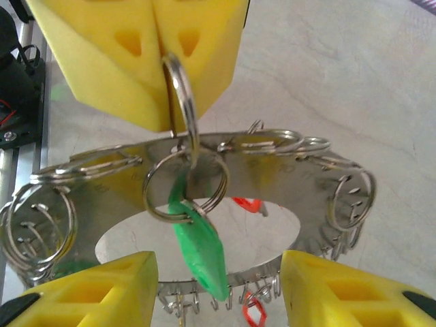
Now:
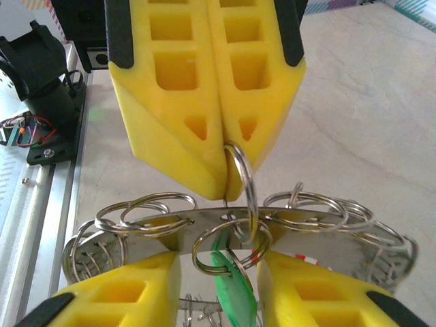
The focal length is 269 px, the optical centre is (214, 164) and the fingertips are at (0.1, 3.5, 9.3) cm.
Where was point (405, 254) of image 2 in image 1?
[364, 191]
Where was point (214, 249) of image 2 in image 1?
[173, 200]
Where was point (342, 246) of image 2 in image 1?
[304, 183]
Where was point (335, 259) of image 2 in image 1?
[300, 201]
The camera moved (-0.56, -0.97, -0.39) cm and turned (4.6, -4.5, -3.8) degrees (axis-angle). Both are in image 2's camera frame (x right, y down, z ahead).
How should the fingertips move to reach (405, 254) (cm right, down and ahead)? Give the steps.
In image 1: (364, 191)
Lens distortion: small
With the camera's turn undone = (364, 191) rotated by (-4.6, 4.5, 3.8) degrees = (392, 226)
Shift in y = 226 - 254 = -28 px
Pixels from centre = 226 - 164 = 62 px
Depth = (focal length · move down - pixels from centre · move ahead) / shift = (269 · (-0.97) - 62 · (-0.39)) / (-28) = (-260.93 - (-24.18)) / (-28) = -236.75 / (-28) = 8.5 cm
Right of the camera = (x - centre x) · depth / focal length = (405 - 214) · 8.5 / 269 = 6.0 cm
Down from the camera = (y - centre y) · depth / focal length = (254 - 164) · 8.5 / 269 = 2.8 cm
Offset = (right, down, depth) - fingertips = (6.0, 2.8, 8.5) - (0.1, 3.5, 9.3) = (5.9, -0.7, -0.8) cm
Would the fingertips close on that exact spot? no
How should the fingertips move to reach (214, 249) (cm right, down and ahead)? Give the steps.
In image 1: (173, 200)
Lens distortion: small
With the camera's turn undone = (173, 200) rotated by (-4.6, 4.5, 3.8) degrees = (191, 220)
Shift in y = 220 - 249 = -29 px
Pixels from centre = 220 - 164 = 56 px
Depth = (focal length · move down - pixels from centre · move ahead) / shift = (269 · (-0.97) - 56 · (-0.39)) / (-29) = (-260.93 - (-21.84)) / (-29) = -239.09 / (-29) = 8.2 cm
Right of the camera = (x - centre x) · depth / focal length = (214 - 214) · 8.2 / 269 = 0.0 cm
Down from the camera = (y - centre y) · depth / focal length = (249 - 164) · 8.2 / 269 = 2.6 cm
Offset = (right, down, depth) - fingertips = (0.0, 2.6, 8.2) - (0.1, 3.5, 9.3) = (-0.1, -0.9, -1.1) cm
Would the fingertips close on that exact spot? maybe
